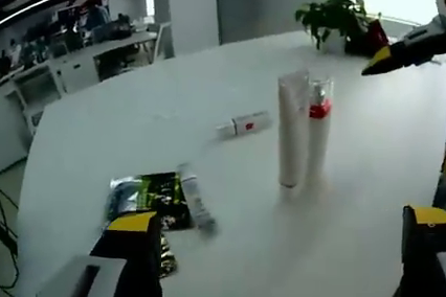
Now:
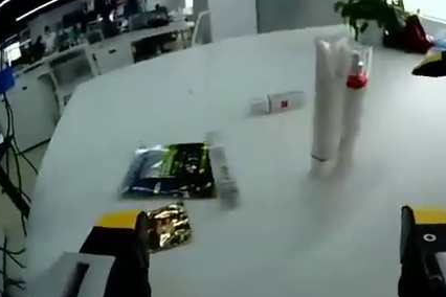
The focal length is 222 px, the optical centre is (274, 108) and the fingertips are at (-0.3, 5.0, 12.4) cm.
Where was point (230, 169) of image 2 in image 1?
[204, 200]
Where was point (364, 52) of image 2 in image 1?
[327, 82]
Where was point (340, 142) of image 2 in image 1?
[307, 168]
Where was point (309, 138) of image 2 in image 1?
[276, 166]
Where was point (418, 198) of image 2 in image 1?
[388, 212]
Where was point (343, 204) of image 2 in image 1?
[316, 226]
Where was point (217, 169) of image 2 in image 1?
[191, 202]
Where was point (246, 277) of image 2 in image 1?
out of view
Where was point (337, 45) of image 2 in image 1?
[299, 80]
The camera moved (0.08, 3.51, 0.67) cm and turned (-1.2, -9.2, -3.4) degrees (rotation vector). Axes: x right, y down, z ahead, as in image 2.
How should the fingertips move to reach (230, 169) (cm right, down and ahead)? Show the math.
In image 1: (204, 200)
Lens distortion: too large to triangulate
Estimated depth ≈ 31.1 cm
Right of the camera ≈ -6.3 cm
Down from the camera ≈ 8.9 cm
Offset = (right, down, depth) - fingertips = (-6.3, 8.9, 31.1) - (-0.3, 5.0, 12.4) = (-6.0, 3.9, 18.7) cm
Would the fingertips close on that exact spot? no
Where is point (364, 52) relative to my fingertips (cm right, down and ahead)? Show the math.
In image 1: (327, 82)
Lens distortion: too large to triangulate
Estimated depth ≈ 25.3 cm
Right of the camera ≈ 11.2 cm
Down from the camera ≈ -6.9 cm
Offset = (right, down, depth) - fingertips = (11.2, -6.9, 25.3) - (-0.3, 5.0, 12.4) = (11.5, -11.9, 12.9) cm
Would the fingertips close on that exact spot? no
